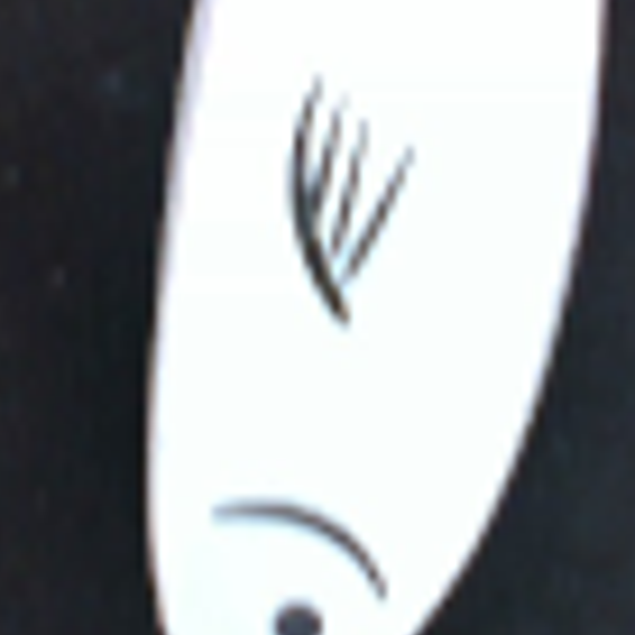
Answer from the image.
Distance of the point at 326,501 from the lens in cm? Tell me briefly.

Estimated at 10.3 centimeters.

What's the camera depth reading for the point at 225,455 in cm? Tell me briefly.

Its depth is about 10.2 centimeters.

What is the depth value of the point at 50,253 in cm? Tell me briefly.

11.7 centimeters, roughly.

